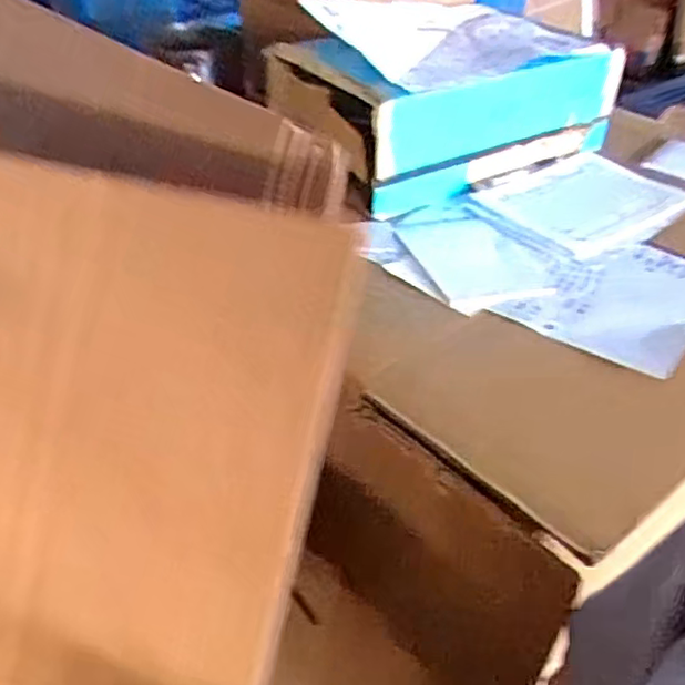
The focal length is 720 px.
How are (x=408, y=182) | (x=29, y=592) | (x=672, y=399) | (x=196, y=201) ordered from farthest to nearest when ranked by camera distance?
(x=408, y=182) → (x=672, y=399) → (x=29, y=592) → (x=196, y=201)

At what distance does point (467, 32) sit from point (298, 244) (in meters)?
0.640

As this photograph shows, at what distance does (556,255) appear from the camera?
0.726 metres

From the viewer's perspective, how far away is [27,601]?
440 mm

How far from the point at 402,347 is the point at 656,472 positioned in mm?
221

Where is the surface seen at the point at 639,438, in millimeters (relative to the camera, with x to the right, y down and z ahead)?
(234, 76, 570)

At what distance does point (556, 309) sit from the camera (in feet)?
2.128

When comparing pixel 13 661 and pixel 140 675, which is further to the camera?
pixel 13 661

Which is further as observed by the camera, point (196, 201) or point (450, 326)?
point (450, 326)

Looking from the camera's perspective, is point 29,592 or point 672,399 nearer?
point 29,592

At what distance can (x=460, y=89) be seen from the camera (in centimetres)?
75.9

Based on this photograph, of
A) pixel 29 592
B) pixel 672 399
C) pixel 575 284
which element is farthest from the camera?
pixel 575 284

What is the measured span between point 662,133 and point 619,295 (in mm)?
538

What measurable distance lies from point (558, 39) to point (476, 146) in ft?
0.676

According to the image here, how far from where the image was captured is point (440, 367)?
1.858 feet

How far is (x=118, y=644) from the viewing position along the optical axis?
40.9 centimetres

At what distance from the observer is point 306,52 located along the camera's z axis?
0.768 meters

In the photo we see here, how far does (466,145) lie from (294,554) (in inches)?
22.12

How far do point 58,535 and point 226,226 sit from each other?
0.212 meters

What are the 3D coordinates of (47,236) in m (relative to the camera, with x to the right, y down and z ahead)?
(-0.178, -0.064, 0.436)

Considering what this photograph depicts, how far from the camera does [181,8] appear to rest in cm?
134.8

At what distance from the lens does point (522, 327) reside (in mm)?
603

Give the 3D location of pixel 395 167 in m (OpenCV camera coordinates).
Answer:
(0.057, -0.189, 0.784)
